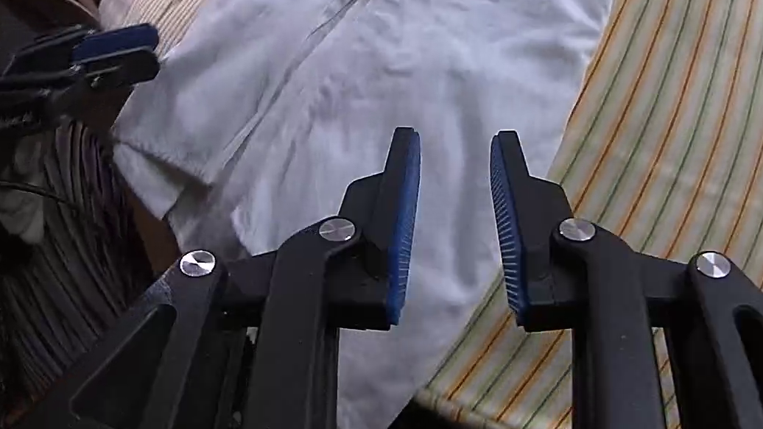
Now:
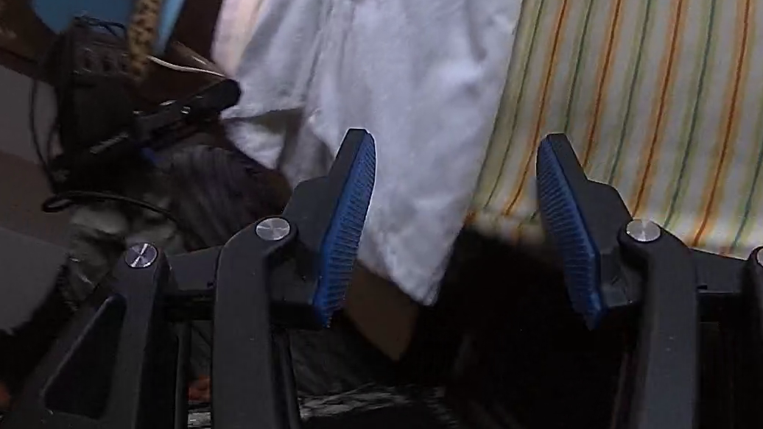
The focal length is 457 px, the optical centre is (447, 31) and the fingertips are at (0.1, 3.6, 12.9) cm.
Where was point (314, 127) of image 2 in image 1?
[237, 226]
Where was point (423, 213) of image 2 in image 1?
[382, 394]
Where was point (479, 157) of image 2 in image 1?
[441, 359]
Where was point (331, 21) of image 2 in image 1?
[275, 113]
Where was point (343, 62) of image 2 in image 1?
[286, 177]
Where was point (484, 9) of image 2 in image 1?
[484, 240]
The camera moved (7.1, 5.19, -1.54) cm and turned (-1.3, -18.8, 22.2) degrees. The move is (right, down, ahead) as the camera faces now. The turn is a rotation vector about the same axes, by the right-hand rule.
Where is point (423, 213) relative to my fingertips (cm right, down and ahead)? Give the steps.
In image 1: (382, 394)
Lens distortion: too large to triangulate
Estimated depth: about 12.2 cm
Right of the camera: about -0.7 cm
Down from the camera: about 5.2 cm
From the fingertips = (right, down, depth) - fingertips = (-0.7, 5.2, 12.2) - (0.1, 3.6, 12.9) = (-0.8, 1.6, -0.7) cm
Would closing now pinch that exact spot? maybe
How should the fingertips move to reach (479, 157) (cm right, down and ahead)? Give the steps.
In image 1: (441, 359)
Lens distortion: too large to triangulate
Estimated depth: about 11.8 cm
Right of the camera = (x - centre x) * depth / focal length = (479 - 447) * 11.8 / 457 = 0.8 cm
Down from the camera = (y - centre y) * depth / focal length = (157 - 31) * 11.8 / 457 = 3.3 cm
From the fingertips = (right, down, depth) - fingertips = (0.8, 3.3, 11.8) - (0.1, 3.6, 12.9) = (0.7, -0.3, -1.1) cm
Would closing now pinch that exact spot? yes
